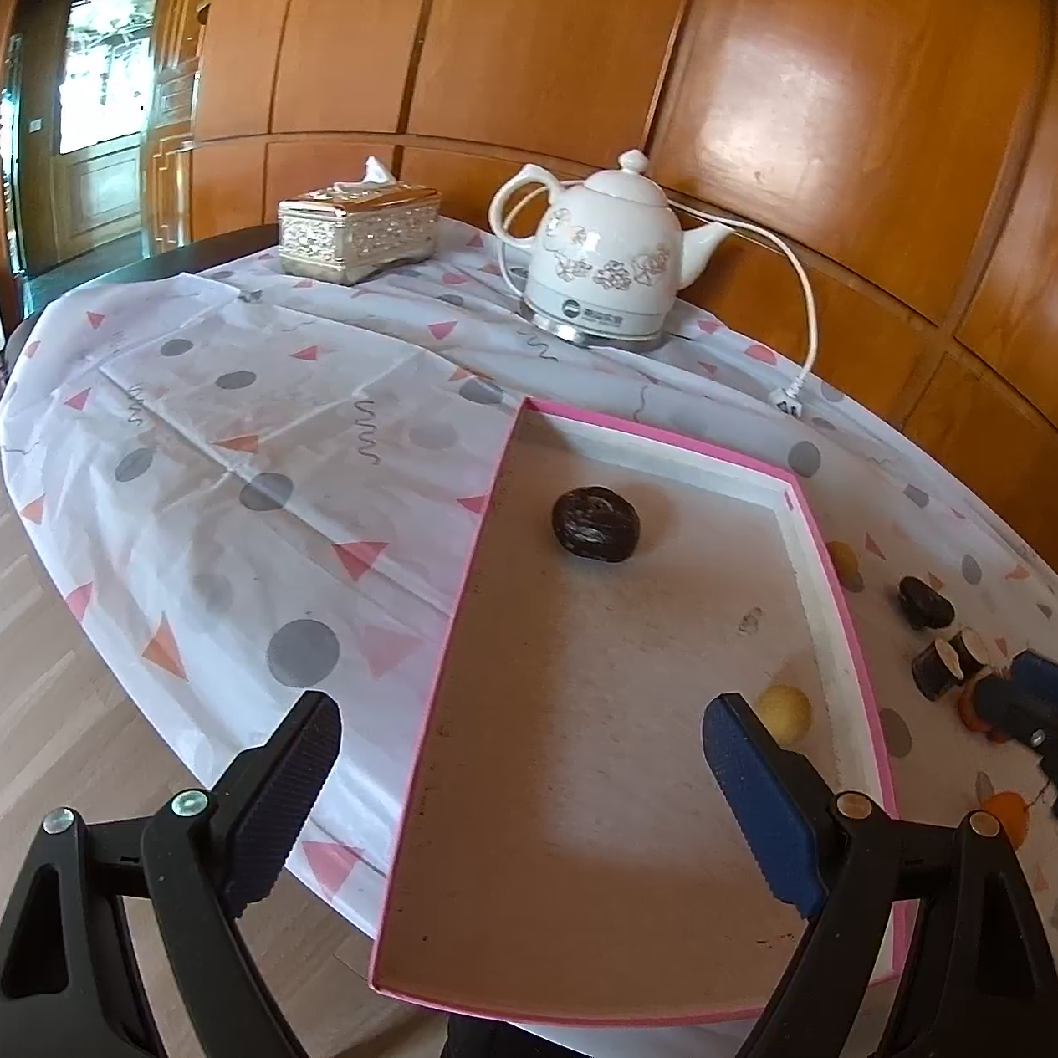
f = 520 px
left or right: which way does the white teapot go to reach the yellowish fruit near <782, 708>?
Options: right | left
right

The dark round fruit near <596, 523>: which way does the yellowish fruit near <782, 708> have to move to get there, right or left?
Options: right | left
left

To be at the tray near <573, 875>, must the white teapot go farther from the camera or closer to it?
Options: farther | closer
closer

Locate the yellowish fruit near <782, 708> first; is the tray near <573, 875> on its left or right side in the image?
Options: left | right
left

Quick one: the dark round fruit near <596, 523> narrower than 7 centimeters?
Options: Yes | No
Yes

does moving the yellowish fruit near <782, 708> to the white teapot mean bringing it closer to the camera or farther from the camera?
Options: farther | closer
farther

